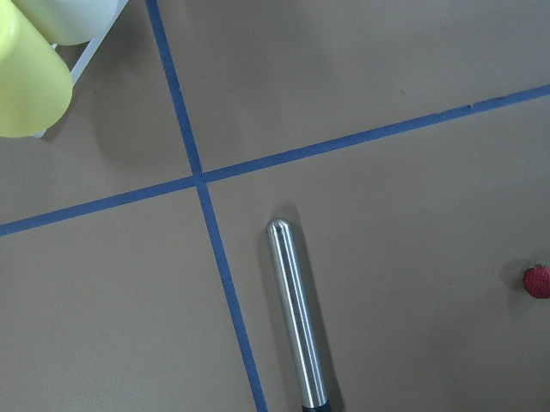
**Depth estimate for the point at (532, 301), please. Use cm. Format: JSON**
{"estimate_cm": 38.9}

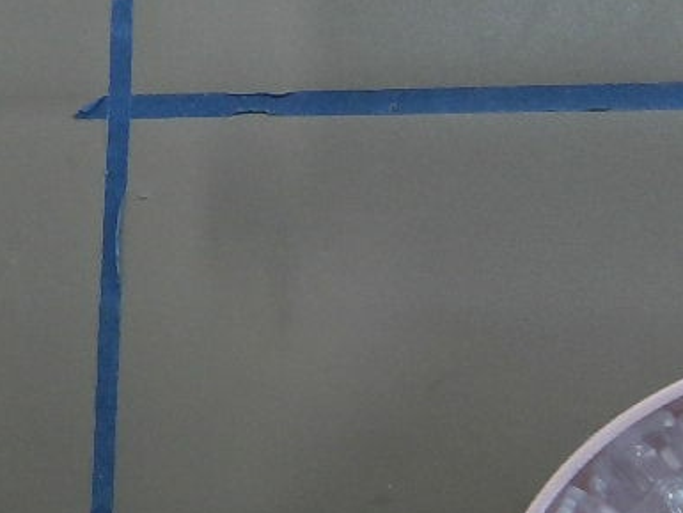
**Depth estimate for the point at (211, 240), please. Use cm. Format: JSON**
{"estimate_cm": 33.5}

